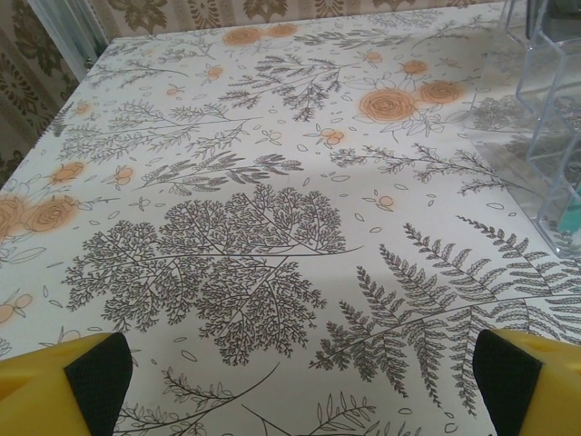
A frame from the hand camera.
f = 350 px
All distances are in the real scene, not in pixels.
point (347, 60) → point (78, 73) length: 0.322 m.
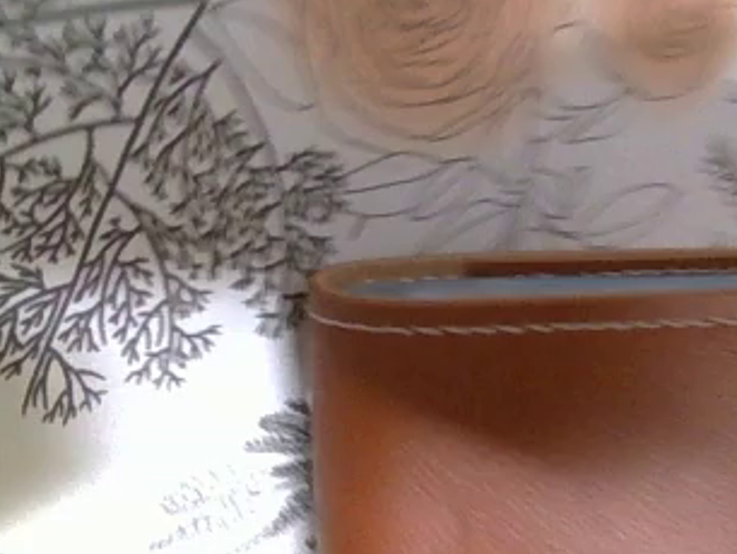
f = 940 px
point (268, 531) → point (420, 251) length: 0.041 m.
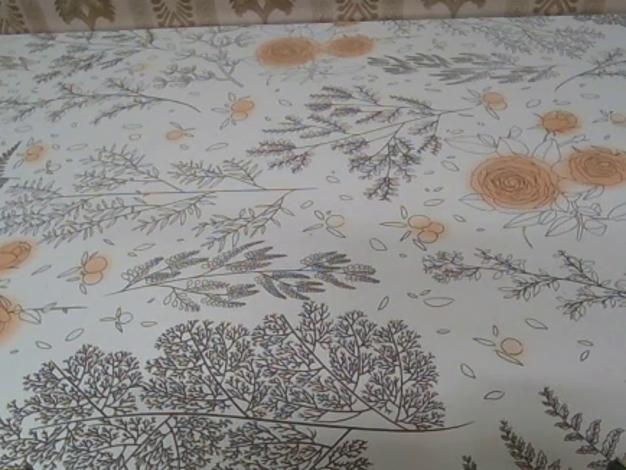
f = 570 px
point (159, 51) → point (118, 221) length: 0.170 m.
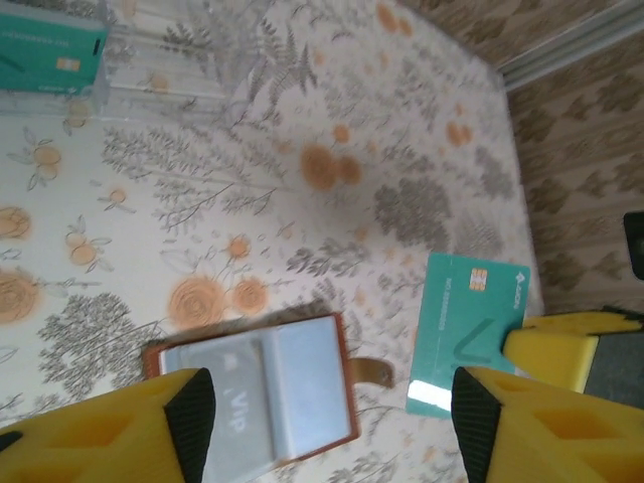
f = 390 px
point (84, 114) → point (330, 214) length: 0.209 m.
